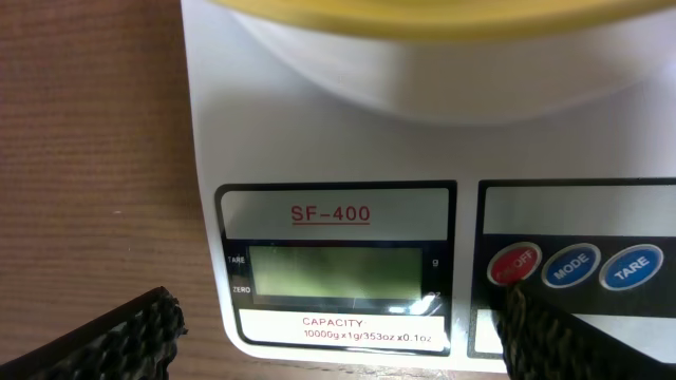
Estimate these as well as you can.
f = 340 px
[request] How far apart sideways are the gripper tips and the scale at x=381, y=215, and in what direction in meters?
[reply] With respect to the gripper tips, the lateral displacement of the scale is 0.012 metres to the right.
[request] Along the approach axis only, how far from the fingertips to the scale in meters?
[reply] The approach depth from the fingertips to the scale is about 0.012 metres.
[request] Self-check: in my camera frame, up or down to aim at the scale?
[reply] In image space, the end effector points at the scale after moving up.
